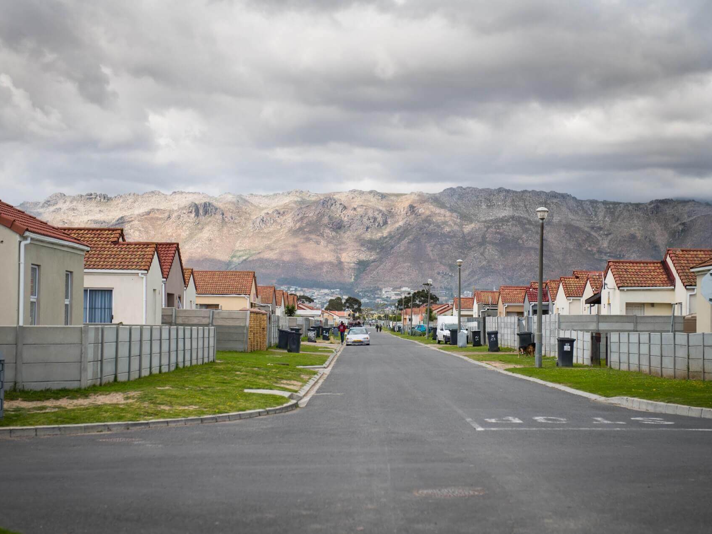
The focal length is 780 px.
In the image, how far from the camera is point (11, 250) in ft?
65.8

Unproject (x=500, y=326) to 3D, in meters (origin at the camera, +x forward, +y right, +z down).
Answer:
(54.89, 10.10, 4.14)

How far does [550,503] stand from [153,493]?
407 centimetres

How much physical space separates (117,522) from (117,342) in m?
12.9

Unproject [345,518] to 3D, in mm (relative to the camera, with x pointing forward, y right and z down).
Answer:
(7132, -100, 2290)

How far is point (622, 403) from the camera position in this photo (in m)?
18.2

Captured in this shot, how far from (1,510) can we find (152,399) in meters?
9.03

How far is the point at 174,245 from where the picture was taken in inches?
1684

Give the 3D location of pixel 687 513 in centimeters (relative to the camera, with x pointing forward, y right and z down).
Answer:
(733, 310, 231)

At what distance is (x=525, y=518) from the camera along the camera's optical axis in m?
7.10

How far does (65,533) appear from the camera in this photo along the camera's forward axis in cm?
671

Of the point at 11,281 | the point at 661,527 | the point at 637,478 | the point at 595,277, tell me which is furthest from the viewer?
the point at 595,277

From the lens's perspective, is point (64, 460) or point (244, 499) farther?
point (64, 460)

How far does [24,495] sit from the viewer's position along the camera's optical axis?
26.7 ft

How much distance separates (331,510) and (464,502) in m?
1.34

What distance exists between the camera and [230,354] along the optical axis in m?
37.7

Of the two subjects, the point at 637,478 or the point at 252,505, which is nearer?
the point at 252,505

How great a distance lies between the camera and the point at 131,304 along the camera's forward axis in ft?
117

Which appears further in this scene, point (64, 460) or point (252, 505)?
point (64, 460)

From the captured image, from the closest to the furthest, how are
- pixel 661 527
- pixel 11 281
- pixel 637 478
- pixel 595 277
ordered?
1. pixel 661 527
2. pixel 637 478
3. pixel 11 281
4. pixel 595 277

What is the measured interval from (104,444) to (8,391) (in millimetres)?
5845

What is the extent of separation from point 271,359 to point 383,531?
1137 inches

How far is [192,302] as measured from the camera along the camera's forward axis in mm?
53168
